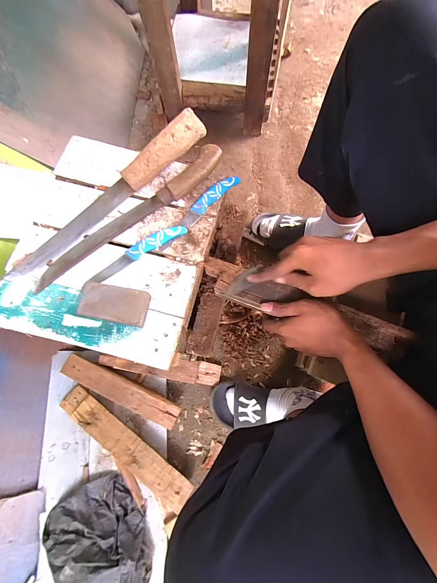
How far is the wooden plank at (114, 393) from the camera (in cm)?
61.2
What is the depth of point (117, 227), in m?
0.384
